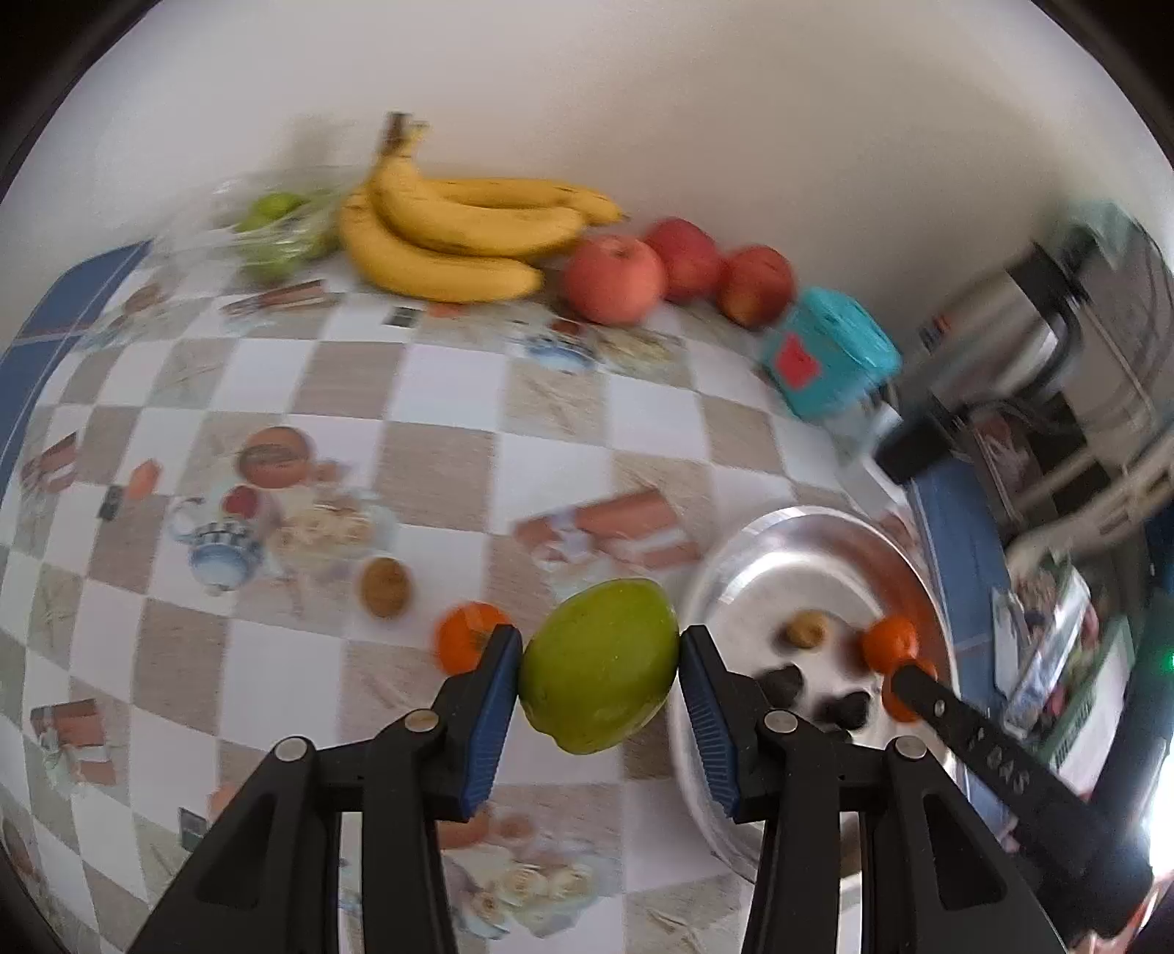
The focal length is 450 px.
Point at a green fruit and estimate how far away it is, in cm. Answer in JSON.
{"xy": [600, 676], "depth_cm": 10.2}
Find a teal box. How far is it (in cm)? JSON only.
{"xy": [830, 353], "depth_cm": 28.2}
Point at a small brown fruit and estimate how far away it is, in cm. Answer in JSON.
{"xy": [384, 585], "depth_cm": 18.0}
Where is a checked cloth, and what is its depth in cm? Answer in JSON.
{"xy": [456, 412], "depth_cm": 24.9}
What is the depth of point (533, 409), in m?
0.264
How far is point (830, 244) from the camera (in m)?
0.370
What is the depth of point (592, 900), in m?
0.156
